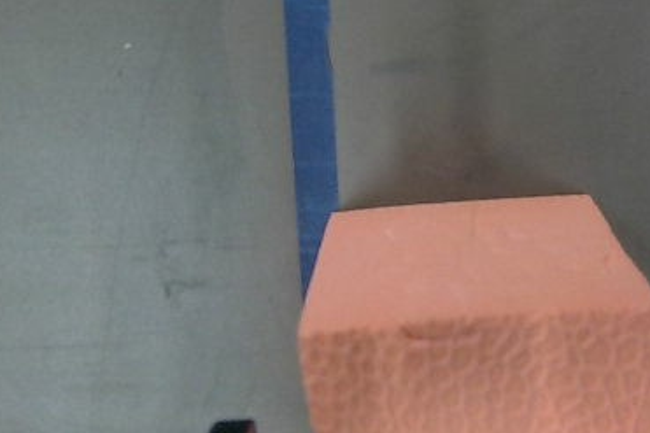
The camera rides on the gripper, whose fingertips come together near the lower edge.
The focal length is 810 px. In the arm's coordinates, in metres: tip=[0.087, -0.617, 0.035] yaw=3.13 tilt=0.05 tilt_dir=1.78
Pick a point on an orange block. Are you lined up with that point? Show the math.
Orange block: pixel (484, 339)
Where the gripper would land: (499, 432)
Error right in the image ≈ -0.003 m
Error up in the image ≈ 0.030 m
Image right, in the arm's axes = (cos(yaw), sin(yaw)) = (cos(3.13), sin(3.13)) = (-1.000, 0.012)
Image up, in the arm's axes = (-sin(yaw), cos(yaw)) = (-0.012, -1.000)
Move = error right × image right + error up × image up = -0.003 × (-1.000, 0.012) + 0.030 × (-0.012, -1.000) = (0.003, -0.030) m
Target = tip + move = (0.087, -0.617) + (0.003, -0.030) = (0.090, -0.647) m
Length of the move = √(0.003² + (-0.030)²) = 0.030 m
Lined up (within 0.02 m)? 0.030 ≥ 0.02, so no
